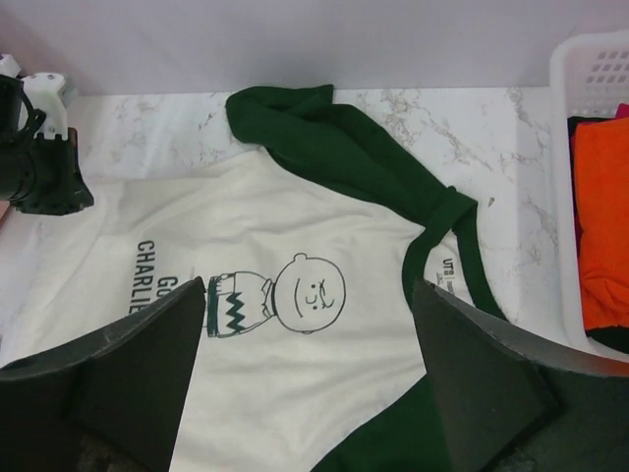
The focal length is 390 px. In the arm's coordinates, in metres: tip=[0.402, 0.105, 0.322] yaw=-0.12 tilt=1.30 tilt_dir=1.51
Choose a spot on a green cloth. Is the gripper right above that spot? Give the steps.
Green cloth: pixel (330, 145)
Where the gripper would land: (374, 369)
Error right in the picture ≈ -0.033 m
Error up in the picture ≈ 0.277 m
Picture right, in the arm's axes = (cos(yaw), sin(yaw)) = (cos(-0.12), sin(-0.12)) = (0.993, -0.120)
Picture up, in the arm's axes = (-sin(yaw), cos(yaw)) = (0.120, 0.993)
Move = error right × picture right + error up × picture up = -0.033 × (0.993, -0.120) + 0.277 × (0.120, 0.993) = (0.000, 0.279) m
Target = tip + move = (0.402, 0.105) + (0.000, 0.279) = (0.402, 0.384) m
Distance to move = √(0.000² + 0.279²) = 0.279 m
Lined up (within 0.02 m)? 0.279 ≥ 0.02, so no
